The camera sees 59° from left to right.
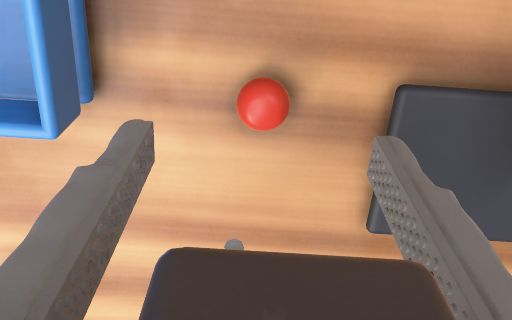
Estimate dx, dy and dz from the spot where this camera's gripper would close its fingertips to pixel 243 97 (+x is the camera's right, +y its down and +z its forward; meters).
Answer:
(-0.008, -0.022, 0.023)

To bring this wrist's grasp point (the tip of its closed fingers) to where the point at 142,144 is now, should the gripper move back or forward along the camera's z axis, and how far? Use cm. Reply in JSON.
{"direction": "back", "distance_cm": 2.0}

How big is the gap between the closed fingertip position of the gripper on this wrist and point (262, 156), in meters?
0.055

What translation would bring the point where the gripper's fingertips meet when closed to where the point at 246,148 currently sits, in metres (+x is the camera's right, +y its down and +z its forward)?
(-0.007, -0.001, 0.053)

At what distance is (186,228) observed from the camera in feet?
0.800

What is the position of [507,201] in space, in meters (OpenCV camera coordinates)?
(0.123, 0.020, 0.220)

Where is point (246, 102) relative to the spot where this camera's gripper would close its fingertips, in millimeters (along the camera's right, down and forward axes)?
(-7, -20, 22)

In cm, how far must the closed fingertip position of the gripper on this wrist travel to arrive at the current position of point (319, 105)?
5.5

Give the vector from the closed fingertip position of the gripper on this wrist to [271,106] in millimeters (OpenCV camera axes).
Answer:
(4, -18, 21)

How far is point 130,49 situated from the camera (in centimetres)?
20.0

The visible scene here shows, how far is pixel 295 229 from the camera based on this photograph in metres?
0.244

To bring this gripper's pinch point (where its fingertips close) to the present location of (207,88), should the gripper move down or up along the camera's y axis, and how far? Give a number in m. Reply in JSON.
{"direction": "up", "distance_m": 0.029}

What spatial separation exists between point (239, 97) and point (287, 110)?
2.2 centimetres

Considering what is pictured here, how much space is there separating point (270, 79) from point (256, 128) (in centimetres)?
2.2

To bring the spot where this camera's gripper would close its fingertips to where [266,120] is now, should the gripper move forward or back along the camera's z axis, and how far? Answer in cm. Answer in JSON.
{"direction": "forward", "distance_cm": 2.4}

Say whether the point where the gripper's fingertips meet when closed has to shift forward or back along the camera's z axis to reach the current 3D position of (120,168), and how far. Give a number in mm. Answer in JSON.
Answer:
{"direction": "back", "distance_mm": 38}

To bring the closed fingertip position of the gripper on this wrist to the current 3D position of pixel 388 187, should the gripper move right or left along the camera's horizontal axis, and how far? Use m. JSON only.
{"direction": "right", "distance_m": 0.040}

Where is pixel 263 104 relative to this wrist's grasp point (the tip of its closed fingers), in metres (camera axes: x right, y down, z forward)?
(0.001, -0.019, 0.021)

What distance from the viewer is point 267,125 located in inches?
7.63

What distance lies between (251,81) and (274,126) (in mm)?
22
